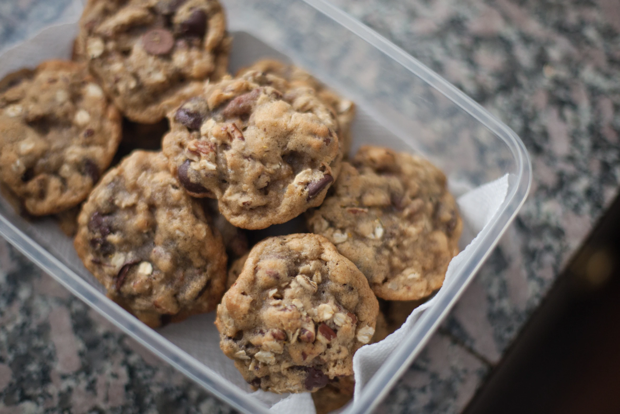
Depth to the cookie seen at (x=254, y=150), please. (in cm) approximately 26.1 cm
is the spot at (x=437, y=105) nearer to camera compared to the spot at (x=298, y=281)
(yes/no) no
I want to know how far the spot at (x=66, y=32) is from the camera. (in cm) approximately 33.2 cm
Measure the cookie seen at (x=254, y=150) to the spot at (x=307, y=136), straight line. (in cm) approximately 2.3 cm
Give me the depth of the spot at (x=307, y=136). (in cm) approximately 26.1 cm
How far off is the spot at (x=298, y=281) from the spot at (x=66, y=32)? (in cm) approximately 18.7 cm
